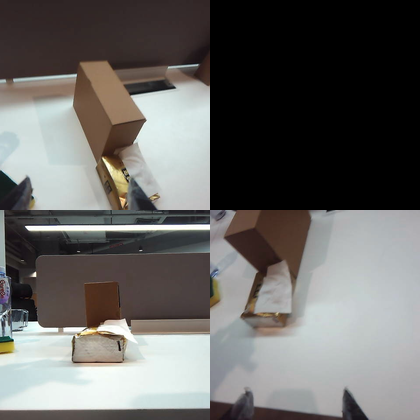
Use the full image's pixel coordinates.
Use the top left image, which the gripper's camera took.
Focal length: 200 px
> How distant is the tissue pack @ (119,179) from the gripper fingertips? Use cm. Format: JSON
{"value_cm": 39.5}
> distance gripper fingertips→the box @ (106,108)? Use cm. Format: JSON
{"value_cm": 36.1}
